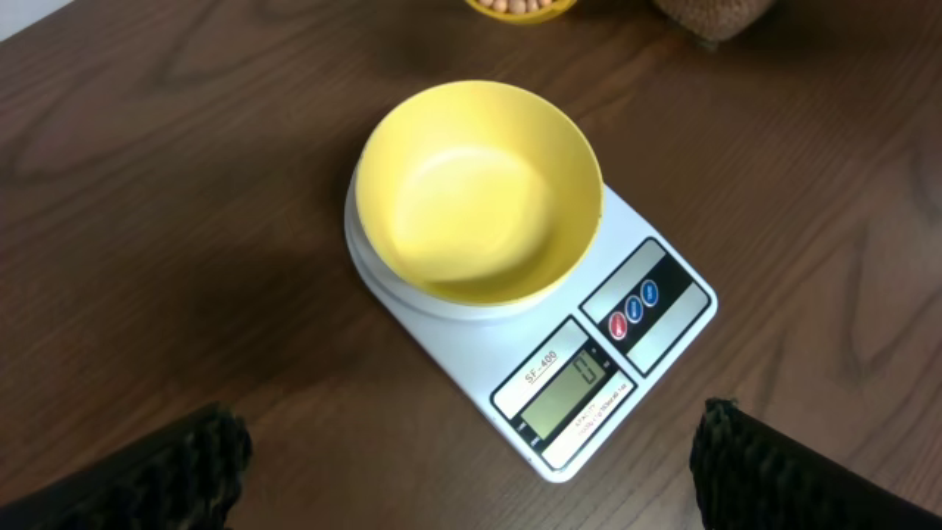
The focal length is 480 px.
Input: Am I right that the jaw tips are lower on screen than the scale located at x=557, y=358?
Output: yes
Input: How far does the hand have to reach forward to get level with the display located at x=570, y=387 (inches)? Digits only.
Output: 5.4
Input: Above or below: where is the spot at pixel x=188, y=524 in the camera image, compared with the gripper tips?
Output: below
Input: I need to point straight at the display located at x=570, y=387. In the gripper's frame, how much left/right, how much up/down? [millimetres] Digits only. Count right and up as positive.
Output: +53, -105
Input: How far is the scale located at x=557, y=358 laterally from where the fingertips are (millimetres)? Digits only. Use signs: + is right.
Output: +46
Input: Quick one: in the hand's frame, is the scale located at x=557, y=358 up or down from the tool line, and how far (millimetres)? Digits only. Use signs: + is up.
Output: -93
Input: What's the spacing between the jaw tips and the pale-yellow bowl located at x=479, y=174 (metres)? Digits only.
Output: 0.207
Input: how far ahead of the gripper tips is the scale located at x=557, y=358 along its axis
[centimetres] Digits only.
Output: 14.8
